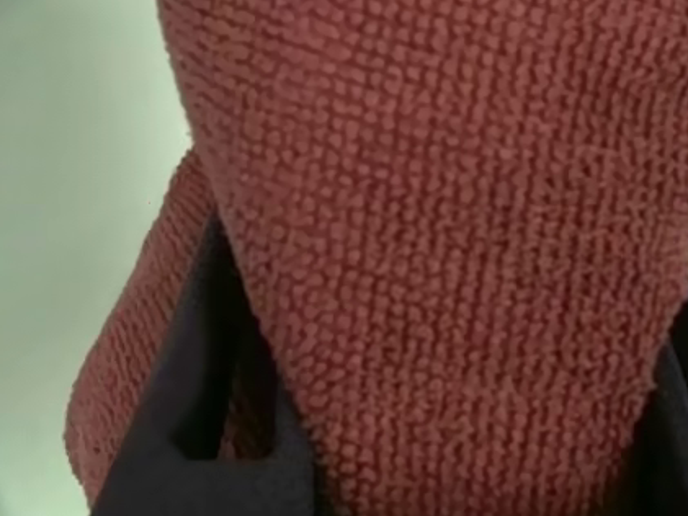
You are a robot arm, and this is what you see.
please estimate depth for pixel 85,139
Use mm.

Estimated at 318 mm.

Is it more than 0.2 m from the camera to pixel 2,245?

Yes

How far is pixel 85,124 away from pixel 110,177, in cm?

About 2 cm apart.

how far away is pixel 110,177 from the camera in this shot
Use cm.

Close to 32 cm.

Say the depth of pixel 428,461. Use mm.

Its depth is about 89 mm.

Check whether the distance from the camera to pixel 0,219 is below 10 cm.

No

